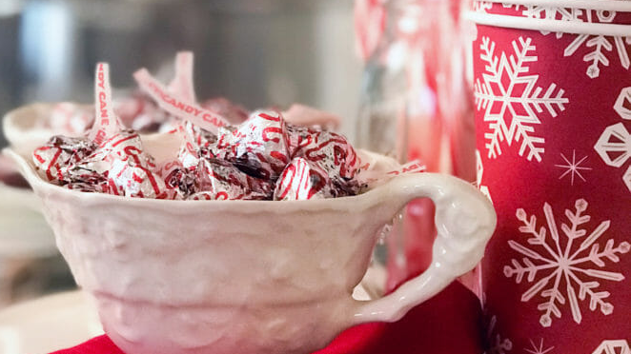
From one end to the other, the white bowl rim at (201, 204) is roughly 10.3 cm.
